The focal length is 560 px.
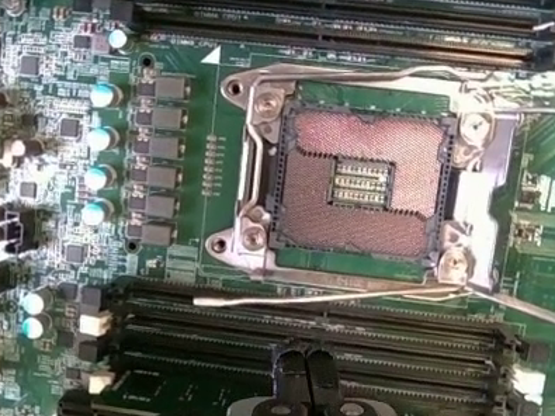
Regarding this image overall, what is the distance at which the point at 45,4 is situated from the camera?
194 millimetres

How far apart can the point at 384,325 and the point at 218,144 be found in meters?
0.087

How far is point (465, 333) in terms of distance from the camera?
195 mm

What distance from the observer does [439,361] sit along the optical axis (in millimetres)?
197

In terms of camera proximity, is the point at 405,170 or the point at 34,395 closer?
the point at 405,170

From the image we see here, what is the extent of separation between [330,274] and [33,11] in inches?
5.60

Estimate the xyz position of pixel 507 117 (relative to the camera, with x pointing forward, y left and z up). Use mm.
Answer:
(175, -72, 29)

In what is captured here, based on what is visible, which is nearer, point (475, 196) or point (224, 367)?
point (475, 196)

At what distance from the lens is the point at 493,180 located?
0.588 ft

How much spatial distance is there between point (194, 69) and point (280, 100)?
0.033 metres

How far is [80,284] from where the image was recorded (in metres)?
0.206

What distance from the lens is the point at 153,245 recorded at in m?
0.202

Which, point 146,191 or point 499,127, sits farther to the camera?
point 146,191

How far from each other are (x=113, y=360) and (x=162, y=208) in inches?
2.34

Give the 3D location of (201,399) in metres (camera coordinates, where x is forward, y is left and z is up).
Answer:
(0.187, 0.026, -0.065)

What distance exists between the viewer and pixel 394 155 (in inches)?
7.51

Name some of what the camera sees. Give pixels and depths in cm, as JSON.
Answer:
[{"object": "bare CPU socket", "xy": [357, 183], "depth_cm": 19.3}]

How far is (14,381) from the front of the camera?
213mm
